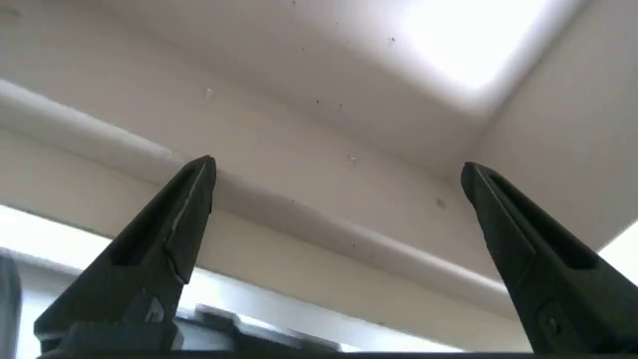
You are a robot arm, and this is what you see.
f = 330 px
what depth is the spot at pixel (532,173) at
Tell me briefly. 208 millimetres.
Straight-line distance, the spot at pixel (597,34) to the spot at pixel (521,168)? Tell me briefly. I'd say 88 millimetres.
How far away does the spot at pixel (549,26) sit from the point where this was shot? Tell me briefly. Estimated at 223 millimetres.
